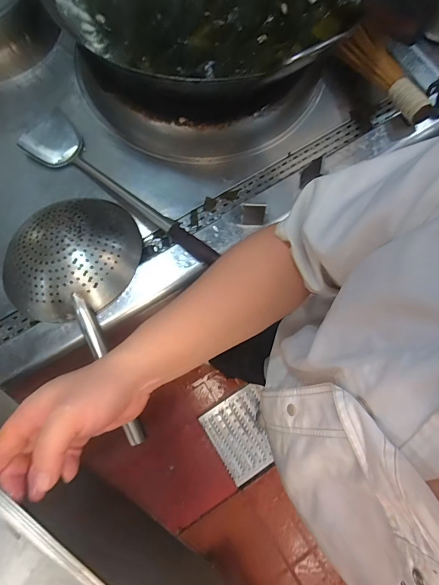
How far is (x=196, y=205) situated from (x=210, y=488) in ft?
3.472

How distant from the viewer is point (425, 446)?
0.202 m

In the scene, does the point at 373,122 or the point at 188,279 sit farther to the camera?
the point at 373,122

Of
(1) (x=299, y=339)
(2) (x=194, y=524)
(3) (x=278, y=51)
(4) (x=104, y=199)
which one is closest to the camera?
(1) (x=299, y=339)

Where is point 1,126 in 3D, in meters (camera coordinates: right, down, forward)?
(-0.474, -0.359, 0.776)

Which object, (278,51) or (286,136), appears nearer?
(278,51)

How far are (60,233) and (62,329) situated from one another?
0.547 ft

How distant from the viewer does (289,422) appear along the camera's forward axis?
0.352 meters

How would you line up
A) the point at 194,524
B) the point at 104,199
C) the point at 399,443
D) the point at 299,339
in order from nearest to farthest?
the point at 399,443 → the point at 299,339 → the point at 104,199 → the point at 194,524

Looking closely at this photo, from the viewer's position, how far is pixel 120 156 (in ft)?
2.482

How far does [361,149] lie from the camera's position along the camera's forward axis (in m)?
0.711

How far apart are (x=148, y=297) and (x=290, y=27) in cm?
51.0

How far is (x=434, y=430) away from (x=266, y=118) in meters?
0.686

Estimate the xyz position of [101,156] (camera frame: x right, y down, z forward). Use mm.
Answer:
(-249, -287, 753)

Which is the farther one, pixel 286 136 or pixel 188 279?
pixel 286 136

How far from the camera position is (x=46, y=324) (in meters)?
0.621

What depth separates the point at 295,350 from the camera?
0.386 metres

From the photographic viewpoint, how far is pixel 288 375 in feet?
1.296

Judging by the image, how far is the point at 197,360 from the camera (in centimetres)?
34.0

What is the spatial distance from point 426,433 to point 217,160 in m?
0.676

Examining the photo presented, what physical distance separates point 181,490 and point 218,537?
202 mm

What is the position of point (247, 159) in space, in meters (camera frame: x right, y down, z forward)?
(0.060, -0.285, 0.762)

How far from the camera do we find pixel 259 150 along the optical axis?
76.5 cm
